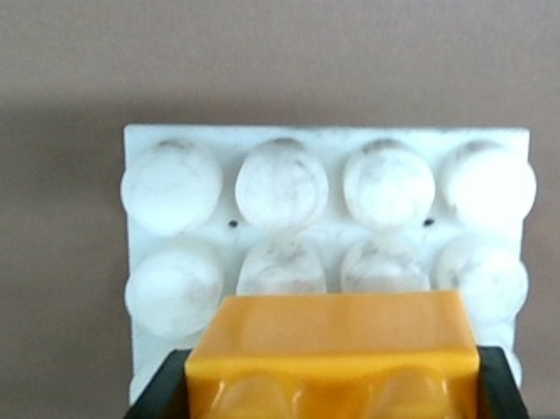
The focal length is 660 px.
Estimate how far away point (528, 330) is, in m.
0.231
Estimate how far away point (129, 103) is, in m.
0.200
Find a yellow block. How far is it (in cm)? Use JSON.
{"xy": [342, 391], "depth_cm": 13.5}
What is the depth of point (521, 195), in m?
0.198
